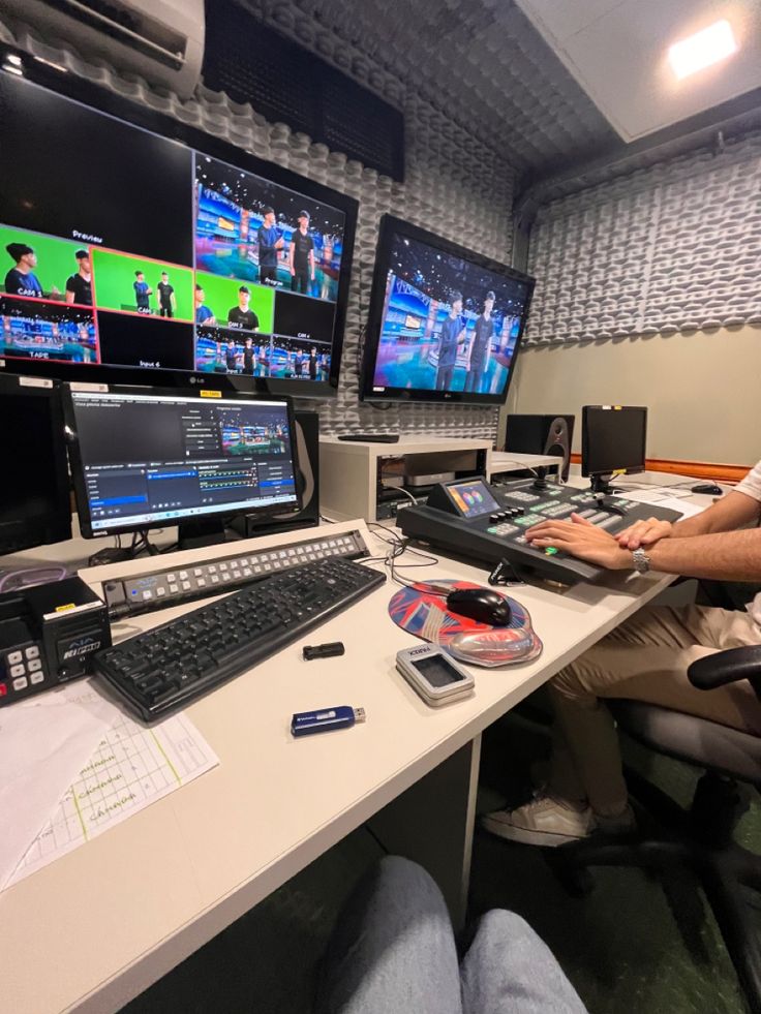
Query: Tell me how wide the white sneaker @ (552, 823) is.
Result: My estimate is 0.094 m.
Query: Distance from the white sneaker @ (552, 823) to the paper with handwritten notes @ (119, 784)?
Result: Looks like 0.805 m.
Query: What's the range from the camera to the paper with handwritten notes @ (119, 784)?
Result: I'd estimate 0.440 m.
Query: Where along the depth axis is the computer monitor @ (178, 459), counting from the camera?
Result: The computer monitor @ (178, 459) sits about 0.809 m away.
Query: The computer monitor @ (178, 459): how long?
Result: 0.367 m end to end.
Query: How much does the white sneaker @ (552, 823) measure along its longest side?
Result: I make the white sneaker @ (552, 823) about 0.284 m.
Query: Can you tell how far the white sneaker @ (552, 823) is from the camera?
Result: 0.919 m.
